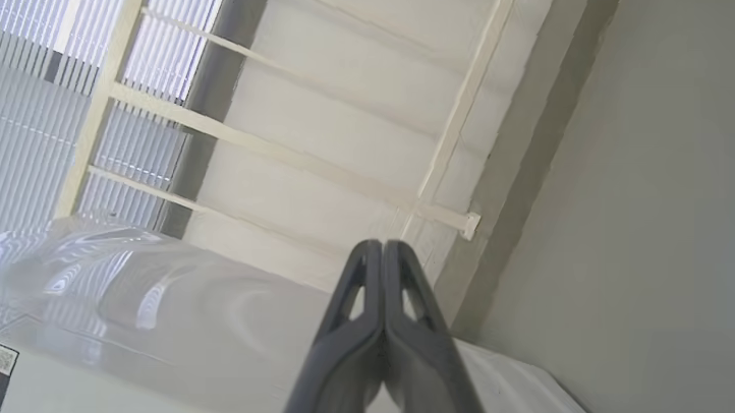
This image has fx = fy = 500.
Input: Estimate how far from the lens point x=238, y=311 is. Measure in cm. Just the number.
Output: 56.0
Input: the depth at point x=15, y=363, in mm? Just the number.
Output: 365
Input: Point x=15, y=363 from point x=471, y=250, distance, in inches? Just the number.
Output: 37.1
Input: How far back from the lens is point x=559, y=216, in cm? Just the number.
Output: 101.0
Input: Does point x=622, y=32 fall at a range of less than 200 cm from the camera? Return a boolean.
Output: True
